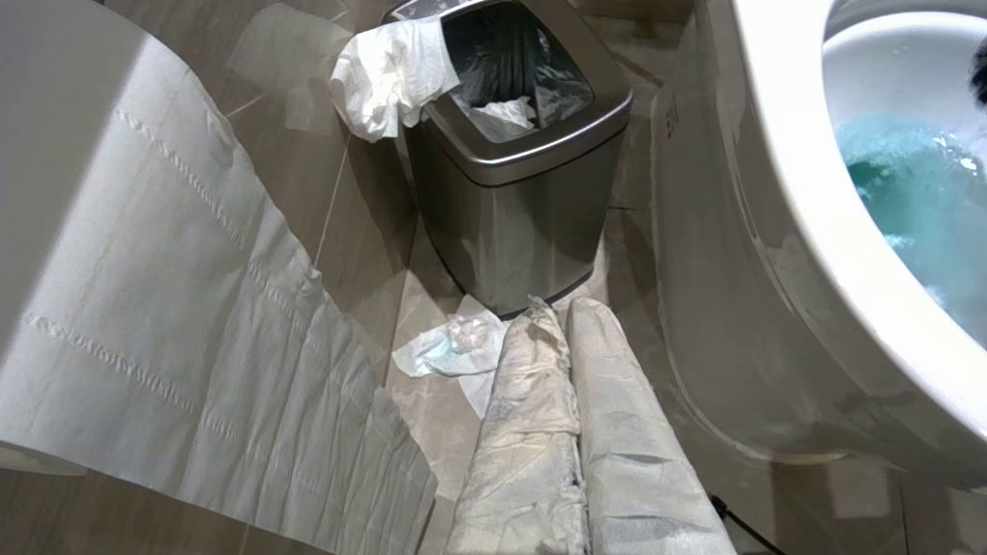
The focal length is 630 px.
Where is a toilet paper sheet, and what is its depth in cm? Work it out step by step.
Pixel: (126, 291)
Edges: (104, 473), (218, 108)
Size in the image = sqrt((218 - 104)^2 + (473 - 108)^2) = 382 px
Physical size ≈ 10.6 cm
Depth = focal length * physical size / size in the image = 630 * 10.6 / 382 = 17.5 cm
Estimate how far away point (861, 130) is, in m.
0.580
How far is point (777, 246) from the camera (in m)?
0.389
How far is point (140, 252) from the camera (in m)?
0.163
